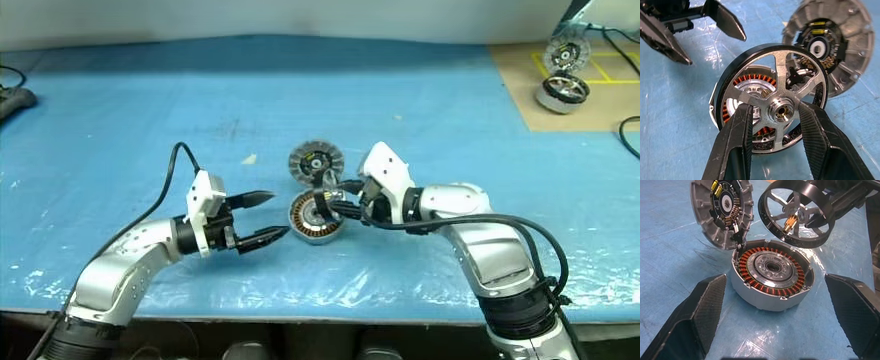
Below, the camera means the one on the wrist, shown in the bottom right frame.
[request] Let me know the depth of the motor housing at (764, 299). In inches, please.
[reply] approx. 5.0 inches
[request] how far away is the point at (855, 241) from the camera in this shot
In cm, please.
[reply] approx. 34.6 centimetres
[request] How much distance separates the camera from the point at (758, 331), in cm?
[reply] approx. 13.8 centimetres
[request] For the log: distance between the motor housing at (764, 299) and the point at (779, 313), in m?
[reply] approx. 0.038 metres
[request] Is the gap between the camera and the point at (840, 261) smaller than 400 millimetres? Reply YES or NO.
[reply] YES
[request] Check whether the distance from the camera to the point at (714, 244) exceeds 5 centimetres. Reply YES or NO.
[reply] YES
